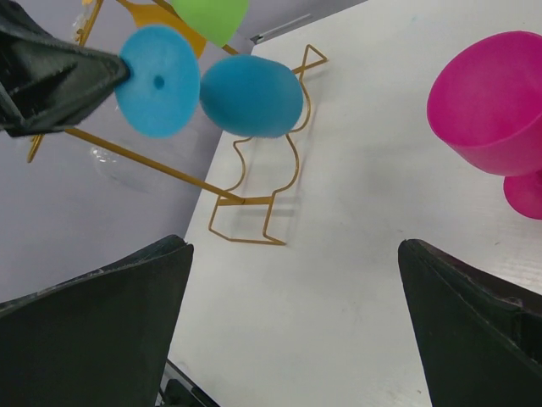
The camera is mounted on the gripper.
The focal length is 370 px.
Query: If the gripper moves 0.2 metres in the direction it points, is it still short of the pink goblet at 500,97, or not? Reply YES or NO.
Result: NO.
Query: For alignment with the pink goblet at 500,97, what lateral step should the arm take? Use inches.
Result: For the fingers to line up with the pink goblet at 500,97, the hand should shift 6.2 inches right.
